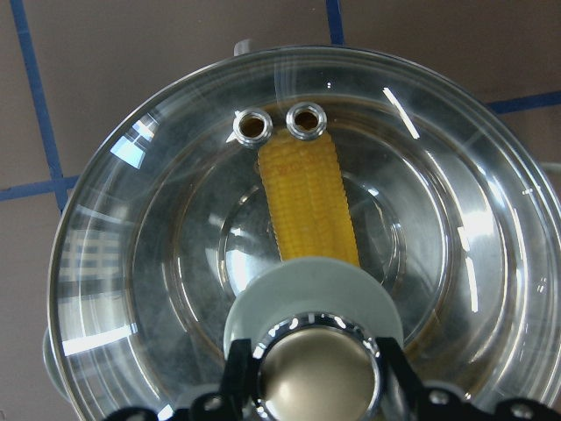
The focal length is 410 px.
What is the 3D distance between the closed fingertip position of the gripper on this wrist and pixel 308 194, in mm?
98

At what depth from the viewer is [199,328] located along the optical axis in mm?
247

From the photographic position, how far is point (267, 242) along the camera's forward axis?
283mm

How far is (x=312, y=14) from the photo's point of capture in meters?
0.31

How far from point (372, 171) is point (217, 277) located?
0.12 metres

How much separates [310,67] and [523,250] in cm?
13.7

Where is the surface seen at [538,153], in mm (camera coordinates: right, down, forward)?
(199, -42, 318)

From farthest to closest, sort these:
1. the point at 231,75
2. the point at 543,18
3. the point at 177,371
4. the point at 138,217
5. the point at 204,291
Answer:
the point at 543,18 > the point at 204,291 > the point at 177,371 > the point at 138,217 > the point at 231,75

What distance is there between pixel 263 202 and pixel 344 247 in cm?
6.3

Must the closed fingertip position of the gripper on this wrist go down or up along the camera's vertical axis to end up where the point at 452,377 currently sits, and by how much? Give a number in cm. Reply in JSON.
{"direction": "down", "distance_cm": 3.3}

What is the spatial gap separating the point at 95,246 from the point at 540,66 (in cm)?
33.3

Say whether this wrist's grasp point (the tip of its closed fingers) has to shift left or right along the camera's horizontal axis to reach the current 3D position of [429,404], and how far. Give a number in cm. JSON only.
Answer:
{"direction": "right", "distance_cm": 2.7}

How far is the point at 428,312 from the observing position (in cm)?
25.6

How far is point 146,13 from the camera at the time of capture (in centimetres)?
31.0

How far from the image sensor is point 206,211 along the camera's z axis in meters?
0.25

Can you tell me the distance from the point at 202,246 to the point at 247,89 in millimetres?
109

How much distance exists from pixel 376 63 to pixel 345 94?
20 mm

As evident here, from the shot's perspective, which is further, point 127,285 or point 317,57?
point 127,285

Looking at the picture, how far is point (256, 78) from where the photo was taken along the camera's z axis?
0.602ft

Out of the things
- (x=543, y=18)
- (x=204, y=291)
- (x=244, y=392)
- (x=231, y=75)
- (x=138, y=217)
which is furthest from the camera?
(x=543, y=18)

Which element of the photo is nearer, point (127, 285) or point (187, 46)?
point (127, 285)

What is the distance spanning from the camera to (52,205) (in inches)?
13.09

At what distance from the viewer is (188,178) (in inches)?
8.51

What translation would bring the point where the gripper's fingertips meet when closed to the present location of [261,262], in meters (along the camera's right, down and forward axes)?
(-0.028, -0.022, 0.123)

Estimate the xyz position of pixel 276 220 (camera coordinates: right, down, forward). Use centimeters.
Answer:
(-0.6, 0.8, 24.1)

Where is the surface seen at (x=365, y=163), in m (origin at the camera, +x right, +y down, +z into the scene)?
(0.051, -0.028, 0.256)

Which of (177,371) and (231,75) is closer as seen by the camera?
(231,75)
